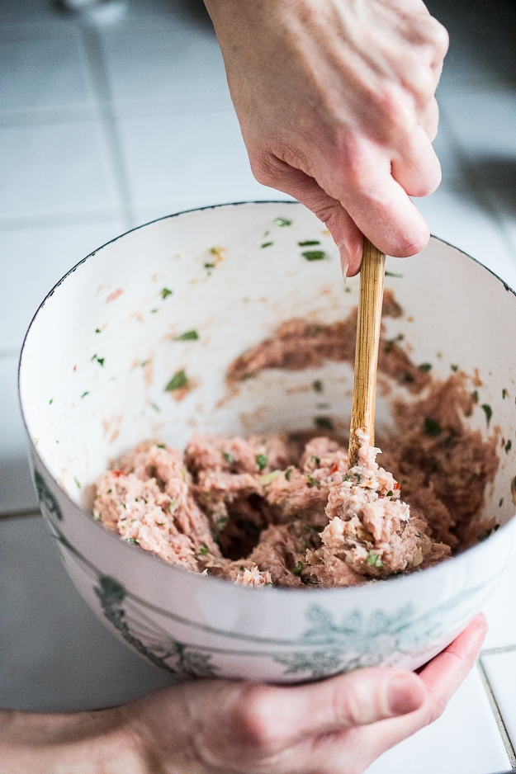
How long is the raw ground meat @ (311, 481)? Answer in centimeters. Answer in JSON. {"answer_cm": 18.5}
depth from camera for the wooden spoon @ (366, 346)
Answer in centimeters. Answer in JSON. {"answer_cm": 49.1}
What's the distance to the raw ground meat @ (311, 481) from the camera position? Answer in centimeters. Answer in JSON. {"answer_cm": 52.8}
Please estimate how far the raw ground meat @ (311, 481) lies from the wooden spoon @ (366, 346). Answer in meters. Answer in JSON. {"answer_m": 0.074}
